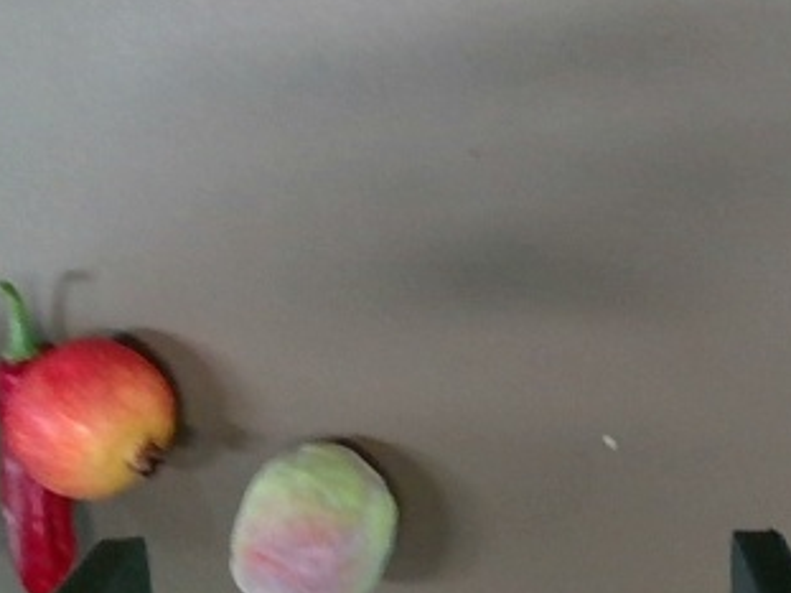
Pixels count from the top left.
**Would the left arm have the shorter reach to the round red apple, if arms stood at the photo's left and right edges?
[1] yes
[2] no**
[1] yes

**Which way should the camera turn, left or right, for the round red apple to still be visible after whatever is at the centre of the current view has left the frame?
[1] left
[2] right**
[1] left

